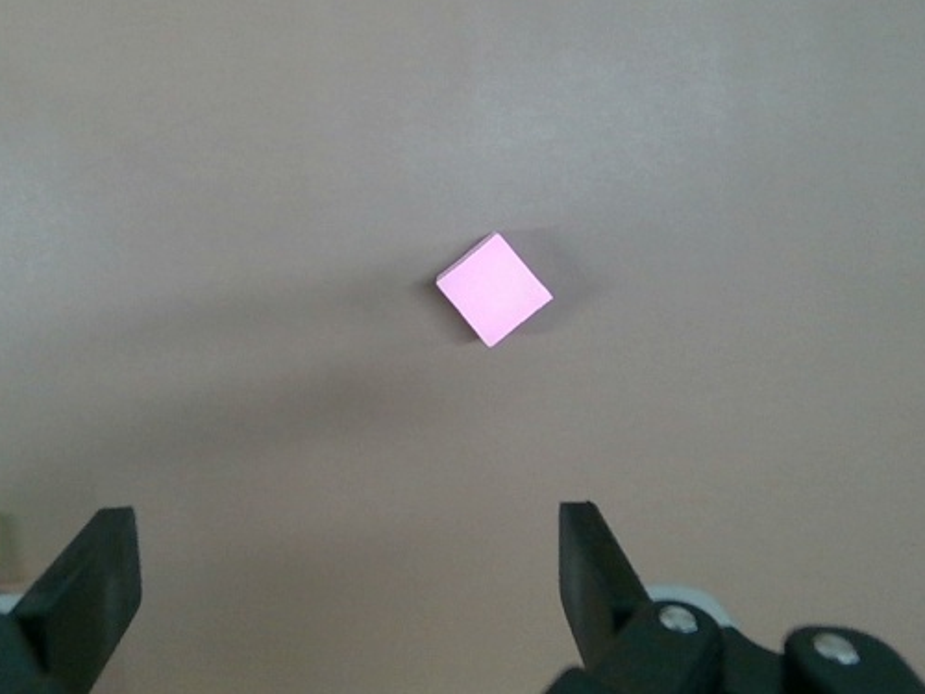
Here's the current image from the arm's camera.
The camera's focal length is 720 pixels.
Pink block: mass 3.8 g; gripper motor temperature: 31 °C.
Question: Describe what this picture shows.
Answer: A small pink block sits on a plain greyish surface, with the black fingers of a gripper at the bottom of the view.

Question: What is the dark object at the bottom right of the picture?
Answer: A black gripper finger

Question: How far must I translate sideways so my jaws align with the loose pink block at pixel x=493, y=289?
Answer: right by 8 cm

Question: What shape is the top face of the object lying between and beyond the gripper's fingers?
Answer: Square

Question: Find the distance between the loose pink block at pixel x=493, y=289 and the camera.
Answer: approx. 53 cm

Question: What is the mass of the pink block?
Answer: The pink block has a mass of 3.8 g.

